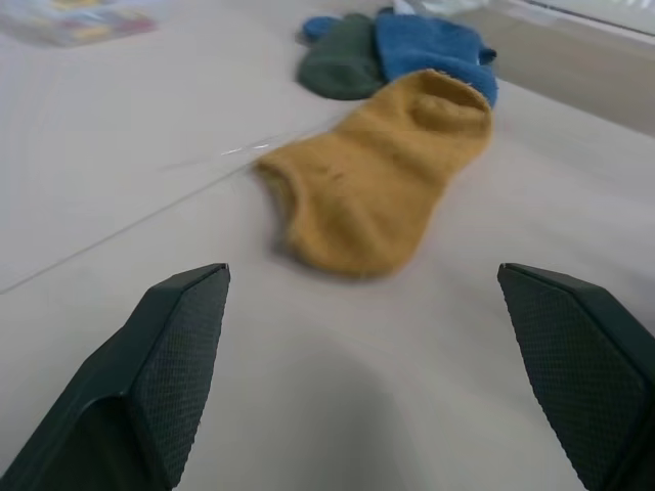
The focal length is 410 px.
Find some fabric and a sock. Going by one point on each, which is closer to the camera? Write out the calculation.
Fabric: at (415, 43), depth ≈ 30.9 cm
Sock: at (360, 186), depth ≈ 20.0 cm
Depths: 20.0 < 30.9
Answer: sock
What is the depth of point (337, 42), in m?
0.322
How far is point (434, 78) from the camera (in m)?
0.257
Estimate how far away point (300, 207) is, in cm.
18.2
